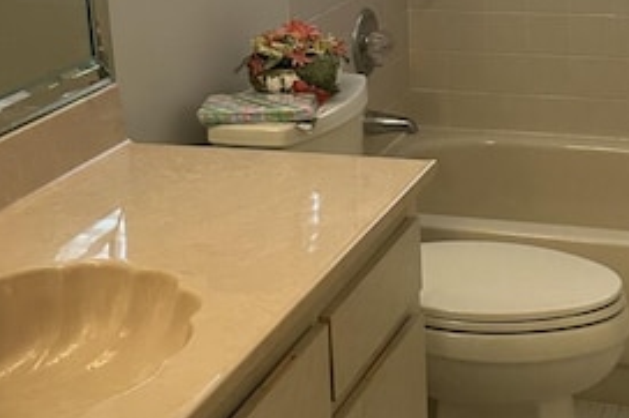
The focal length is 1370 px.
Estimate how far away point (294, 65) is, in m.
2.52
